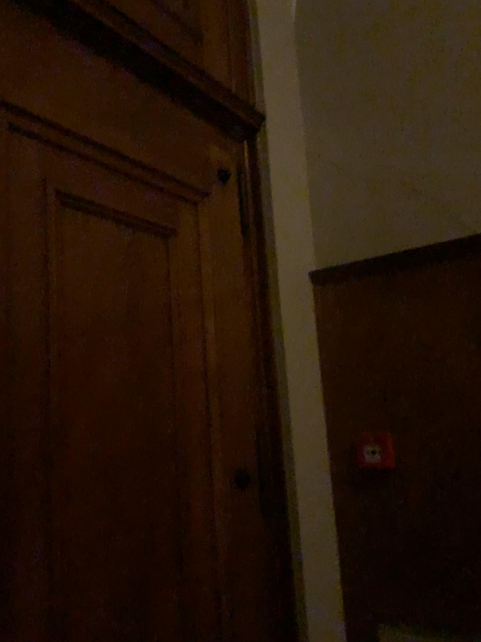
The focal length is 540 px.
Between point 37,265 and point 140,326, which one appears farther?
point 140,326

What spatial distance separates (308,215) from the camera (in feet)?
7.82

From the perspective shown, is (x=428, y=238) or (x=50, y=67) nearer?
(x=50, y=67)

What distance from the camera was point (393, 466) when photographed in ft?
6.77

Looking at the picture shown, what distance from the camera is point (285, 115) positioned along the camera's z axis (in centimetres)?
239

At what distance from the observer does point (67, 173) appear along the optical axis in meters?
1.40

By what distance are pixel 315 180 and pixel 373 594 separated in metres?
1.72

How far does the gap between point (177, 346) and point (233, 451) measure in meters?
0.42

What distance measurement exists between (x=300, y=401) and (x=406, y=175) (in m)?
1.01

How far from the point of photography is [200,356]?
175cm

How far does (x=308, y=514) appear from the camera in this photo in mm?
2057

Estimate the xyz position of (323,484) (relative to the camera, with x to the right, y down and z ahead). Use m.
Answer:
(0.34, 0.69, 2.16)

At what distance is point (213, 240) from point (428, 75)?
3.77 ft

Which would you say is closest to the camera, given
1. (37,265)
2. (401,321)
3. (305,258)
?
(37,265)

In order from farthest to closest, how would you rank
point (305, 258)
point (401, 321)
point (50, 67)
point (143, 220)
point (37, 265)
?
point (305, 258), point (401, 321), point (143, 220), point (50, 67), point (37, 265)

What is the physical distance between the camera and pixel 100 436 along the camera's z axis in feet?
4.55

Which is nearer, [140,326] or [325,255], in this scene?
[140,326]

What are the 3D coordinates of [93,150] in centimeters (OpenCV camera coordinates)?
(-41, -45, 148)

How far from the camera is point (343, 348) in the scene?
7.34 feet

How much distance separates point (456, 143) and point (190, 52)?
1067 mm

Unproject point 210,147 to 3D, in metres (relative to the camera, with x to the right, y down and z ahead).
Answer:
(-0.11, -0.61, 1.98)

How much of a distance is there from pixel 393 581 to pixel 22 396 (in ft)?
5.17

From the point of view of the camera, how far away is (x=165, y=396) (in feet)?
5.26
